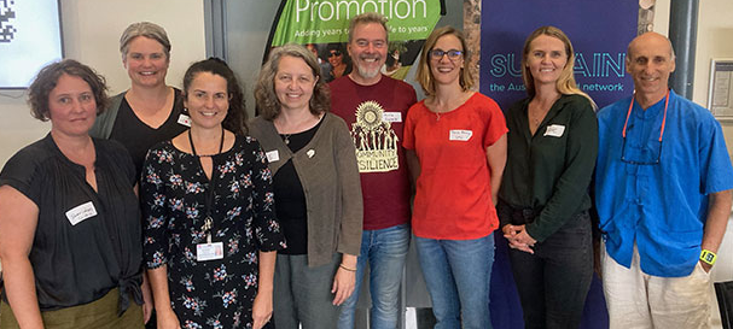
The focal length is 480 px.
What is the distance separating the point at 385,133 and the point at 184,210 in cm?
98

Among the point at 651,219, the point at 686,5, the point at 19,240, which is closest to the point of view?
the point at 19,240

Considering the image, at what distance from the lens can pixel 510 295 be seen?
2.86 meters

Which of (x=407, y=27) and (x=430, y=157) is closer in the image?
(x=430, y=157)

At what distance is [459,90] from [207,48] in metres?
1.55

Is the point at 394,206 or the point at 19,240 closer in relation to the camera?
the point at 19,240

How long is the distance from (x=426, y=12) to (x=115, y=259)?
200 centimetres

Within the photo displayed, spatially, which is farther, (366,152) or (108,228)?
(366,152)

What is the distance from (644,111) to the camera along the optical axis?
2.05 metres

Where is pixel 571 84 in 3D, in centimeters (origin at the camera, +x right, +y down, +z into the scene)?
(94, -36, 218)

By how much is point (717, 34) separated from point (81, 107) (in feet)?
11.8

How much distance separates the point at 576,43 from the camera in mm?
2708

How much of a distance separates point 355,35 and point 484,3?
3.03 ft

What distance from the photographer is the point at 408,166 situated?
235cm

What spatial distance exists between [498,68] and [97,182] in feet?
6.95

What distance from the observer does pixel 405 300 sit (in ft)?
9.51

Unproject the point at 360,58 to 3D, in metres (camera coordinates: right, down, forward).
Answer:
(-0.03, -0.49, 2.19)

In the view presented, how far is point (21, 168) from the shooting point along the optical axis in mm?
1455

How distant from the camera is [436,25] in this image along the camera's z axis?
2.71 metres

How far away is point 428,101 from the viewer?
7.40 feet

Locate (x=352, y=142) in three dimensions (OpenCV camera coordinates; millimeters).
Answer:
(-59, -89, 1947)

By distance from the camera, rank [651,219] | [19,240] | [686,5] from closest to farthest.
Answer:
[19,240]
[651,219]
[686,5]

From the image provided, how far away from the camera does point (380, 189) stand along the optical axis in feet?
7.16
